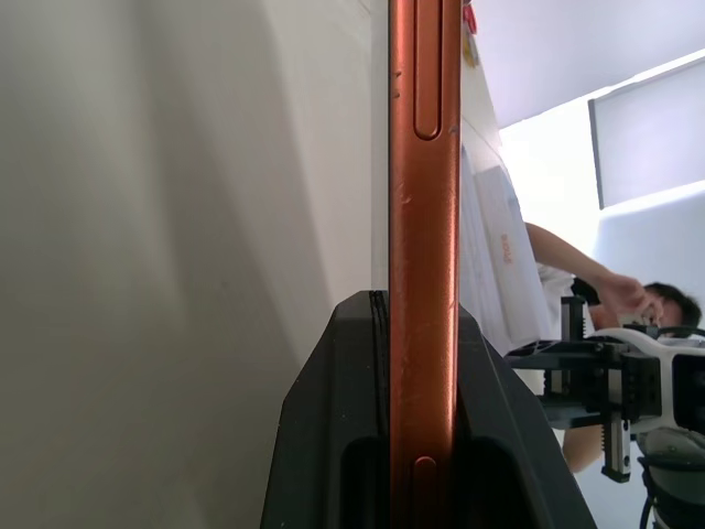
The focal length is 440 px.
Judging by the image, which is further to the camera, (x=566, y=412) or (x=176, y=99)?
(x=566, y=412)

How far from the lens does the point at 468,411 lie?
0.06m

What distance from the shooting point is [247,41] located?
0.506ft

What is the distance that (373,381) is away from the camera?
0.213 feet

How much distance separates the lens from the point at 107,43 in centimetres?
10.2

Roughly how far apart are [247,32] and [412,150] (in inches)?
5.02

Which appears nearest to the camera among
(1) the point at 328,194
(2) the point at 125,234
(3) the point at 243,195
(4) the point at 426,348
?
(4) the point at 426,348

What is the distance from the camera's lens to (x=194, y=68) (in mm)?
125

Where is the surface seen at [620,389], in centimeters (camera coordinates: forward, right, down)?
(24.9, 15.5, 7.2)

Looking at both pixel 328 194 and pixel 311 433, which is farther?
pixel 328 194

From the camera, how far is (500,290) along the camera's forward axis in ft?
1.39

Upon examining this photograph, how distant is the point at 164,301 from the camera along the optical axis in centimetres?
9.7

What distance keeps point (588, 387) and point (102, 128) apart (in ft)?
0.91

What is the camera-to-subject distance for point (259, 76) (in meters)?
0.15

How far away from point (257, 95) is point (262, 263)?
6.3 centimetres

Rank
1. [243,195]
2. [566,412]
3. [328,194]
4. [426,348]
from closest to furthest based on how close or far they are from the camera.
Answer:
[426,348]
[243,195]
[328,194]
[566,412]

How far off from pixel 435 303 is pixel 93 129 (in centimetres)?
8.5

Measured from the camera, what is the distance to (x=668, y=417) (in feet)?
0.80

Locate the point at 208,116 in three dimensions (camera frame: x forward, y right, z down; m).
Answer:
(0.125, -0.042, -0.043)

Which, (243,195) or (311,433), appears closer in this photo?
(311,433)

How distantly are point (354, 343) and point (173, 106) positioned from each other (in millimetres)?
86

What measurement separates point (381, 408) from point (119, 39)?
107 mm

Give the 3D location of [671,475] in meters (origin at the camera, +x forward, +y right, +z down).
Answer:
(0.337, 0.250, 0.165)
